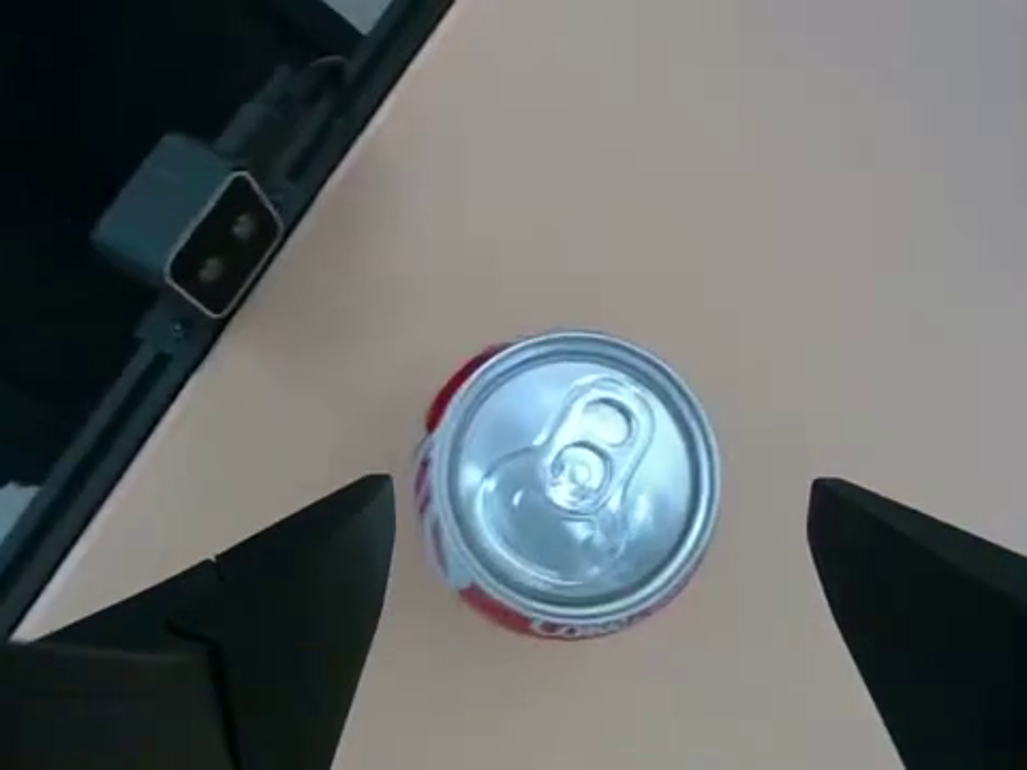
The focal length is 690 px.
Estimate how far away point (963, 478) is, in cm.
26.4
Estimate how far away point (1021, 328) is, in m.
0.279
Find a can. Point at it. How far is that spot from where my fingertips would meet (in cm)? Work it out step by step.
Where the fingertips would meet: at (606, 505), depth ≈ 10.9 cm
Can: at (568, 450), depth ≈ 12.8 cm
Forward = object depth - fingertip depth = 12.8 - 10.9 = 1.9 cm
Right of the fingertips ≈ -0.5 cm
Down from the fingertips ≈ -0.7 cm
Total distance = √(forward² + right² + down²) = √(1.9² + (-0.5)² + (-0.7)²) = 2.1 cm
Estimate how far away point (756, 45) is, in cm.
29.5
